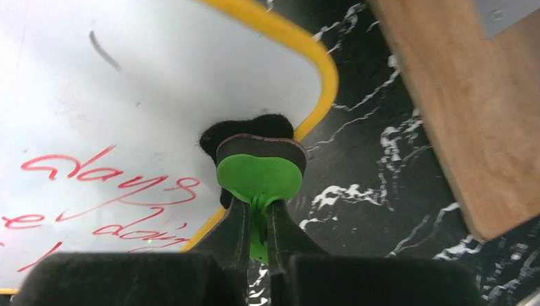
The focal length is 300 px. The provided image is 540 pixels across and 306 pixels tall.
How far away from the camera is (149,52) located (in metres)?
0.10

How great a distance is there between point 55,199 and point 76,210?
0.042 ft

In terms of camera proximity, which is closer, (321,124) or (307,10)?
(307,10)

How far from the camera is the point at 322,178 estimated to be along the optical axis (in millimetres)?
260

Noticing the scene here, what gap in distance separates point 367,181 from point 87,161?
8.48 inches

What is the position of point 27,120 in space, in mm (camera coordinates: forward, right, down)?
(109, -90, -12)

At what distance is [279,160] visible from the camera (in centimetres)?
11.5

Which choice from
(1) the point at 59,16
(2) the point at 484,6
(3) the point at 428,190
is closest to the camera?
(1) the point at 59,16

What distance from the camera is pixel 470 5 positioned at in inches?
8.77

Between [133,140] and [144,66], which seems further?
[133,140]

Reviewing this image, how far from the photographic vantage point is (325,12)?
0.23 m

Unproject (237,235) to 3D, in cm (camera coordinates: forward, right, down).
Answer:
(9.0, -1.0, 2.5)

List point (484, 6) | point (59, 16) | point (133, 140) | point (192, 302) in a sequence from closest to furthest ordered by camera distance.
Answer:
point (192, 302), point (59, 16), point (133, 140), point (484, 6)

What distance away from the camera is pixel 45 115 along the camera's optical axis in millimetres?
109

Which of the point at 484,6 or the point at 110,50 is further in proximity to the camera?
the point at 484,6

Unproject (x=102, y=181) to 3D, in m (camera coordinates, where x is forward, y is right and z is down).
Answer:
(0.141, -0.080, 0.013)

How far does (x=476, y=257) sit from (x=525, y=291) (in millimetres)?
76

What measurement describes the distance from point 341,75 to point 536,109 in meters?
0.16

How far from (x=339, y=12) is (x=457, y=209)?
0.21 meters

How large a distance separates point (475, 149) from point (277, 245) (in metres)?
0.24

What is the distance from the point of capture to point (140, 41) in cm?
9.2

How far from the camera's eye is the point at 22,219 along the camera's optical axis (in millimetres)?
152

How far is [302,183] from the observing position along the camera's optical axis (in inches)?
10.23
